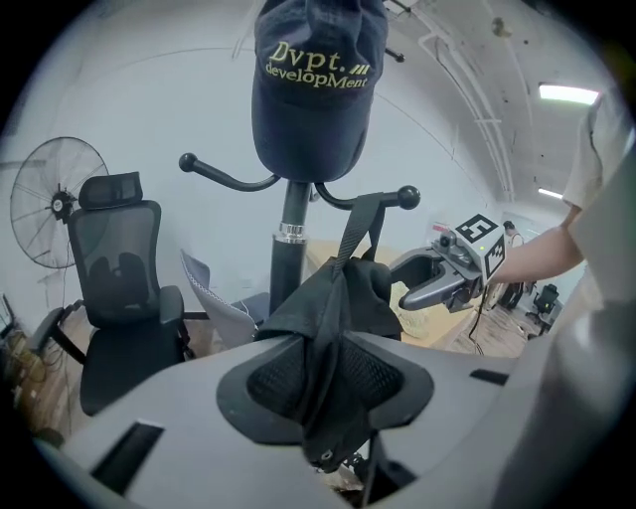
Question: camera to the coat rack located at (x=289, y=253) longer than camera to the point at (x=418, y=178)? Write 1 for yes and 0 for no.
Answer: 0

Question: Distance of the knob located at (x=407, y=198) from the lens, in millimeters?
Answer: 113 mm.

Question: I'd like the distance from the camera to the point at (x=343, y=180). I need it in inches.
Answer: Looks like 43.7 in.

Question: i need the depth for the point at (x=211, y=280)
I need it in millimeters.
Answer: It's 1023 mm away.

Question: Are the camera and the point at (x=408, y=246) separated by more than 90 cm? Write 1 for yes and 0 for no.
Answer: 1

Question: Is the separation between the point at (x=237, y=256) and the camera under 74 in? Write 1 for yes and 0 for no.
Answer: 1

